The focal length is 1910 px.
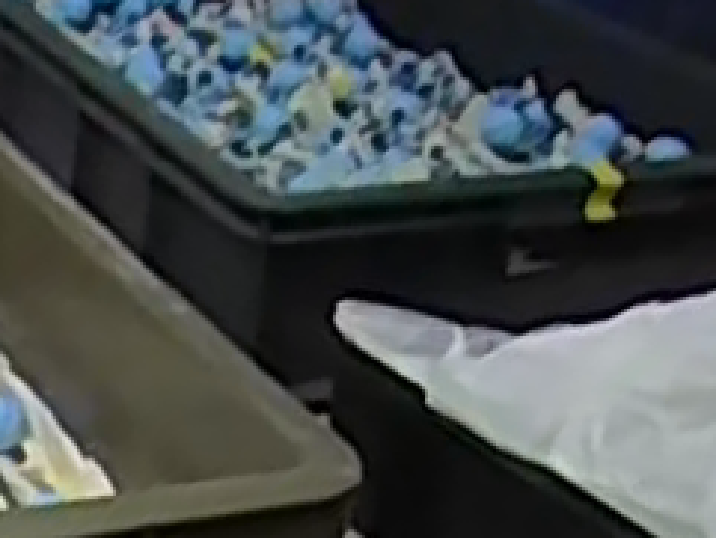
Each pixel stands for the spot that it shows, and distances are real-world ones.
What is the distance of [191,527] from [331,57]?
24.78 inches

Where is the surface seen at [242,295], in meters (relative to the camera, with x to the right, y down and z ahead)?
(-0.055, 0.013, 0.909)

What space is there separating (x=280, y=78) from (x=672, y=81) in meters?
0.235

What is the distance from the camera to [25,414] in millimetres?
839

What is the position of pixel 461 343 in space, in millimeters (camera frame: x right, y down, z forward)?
(46, 33, 862)

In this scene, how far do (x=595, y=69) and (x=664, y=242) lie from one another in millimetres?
118

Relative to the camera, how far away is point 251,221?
89.5 cm

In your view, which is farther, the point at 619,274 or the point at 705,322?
the point at 619,274

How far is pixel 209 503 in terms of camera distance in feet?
2.072

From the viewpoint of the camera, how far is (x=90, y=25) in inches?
47.31

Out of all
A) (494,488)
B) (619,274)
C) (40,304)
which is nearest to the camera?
(494,488)

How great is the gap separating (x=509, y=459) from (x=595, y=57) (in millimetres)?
467

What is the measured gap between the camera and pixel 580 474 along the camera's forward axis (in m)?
0.737

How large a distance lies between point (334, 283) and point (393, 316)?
0.079m

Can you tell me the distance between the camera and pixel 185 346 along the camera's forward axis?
0.740 m

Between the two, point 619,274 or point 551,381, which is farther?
point 619,274

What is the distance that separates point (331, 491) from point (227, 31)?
2.058 ft

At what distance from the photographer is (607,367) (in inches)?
29.65

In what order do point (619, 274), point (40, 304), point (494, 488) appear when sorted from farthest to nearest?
point (619, 274), point (40, 304), point (494, 488)

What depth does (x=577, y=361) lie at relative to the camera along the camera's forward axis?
0.751 metres

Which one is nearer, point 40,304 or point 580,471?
point 580,471

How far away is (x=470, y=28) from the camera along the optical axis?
3.915 ft

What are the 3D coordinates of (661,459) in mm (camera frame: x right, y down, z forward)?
(117, 74, 755)
